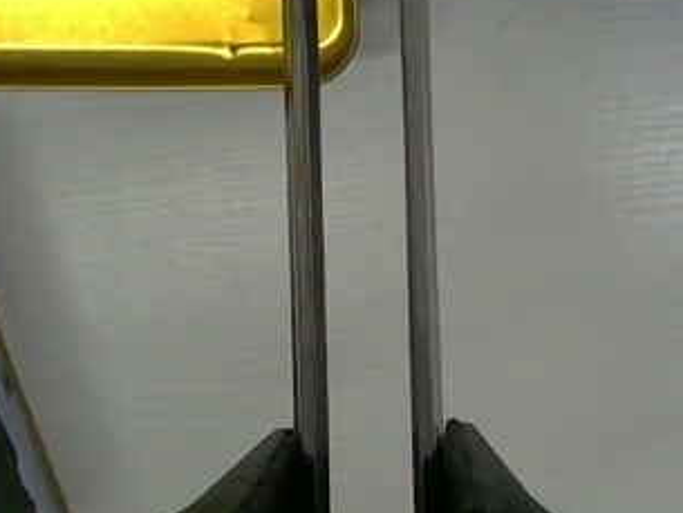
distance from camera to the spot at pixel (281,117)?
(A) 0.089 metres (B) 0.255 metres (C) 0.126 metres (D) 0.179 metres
B
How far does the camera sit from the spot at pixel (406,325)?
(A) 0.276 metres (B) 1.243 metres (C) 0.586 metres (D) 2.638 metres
A
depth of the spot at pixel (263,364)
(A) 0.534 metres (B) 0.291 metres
B
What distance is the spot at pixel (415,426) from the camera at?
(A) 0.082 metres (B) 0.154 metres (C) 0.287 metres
C
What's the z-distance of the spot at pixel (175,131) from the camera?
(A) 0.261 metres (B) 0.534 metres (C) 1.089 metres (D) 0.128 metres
A
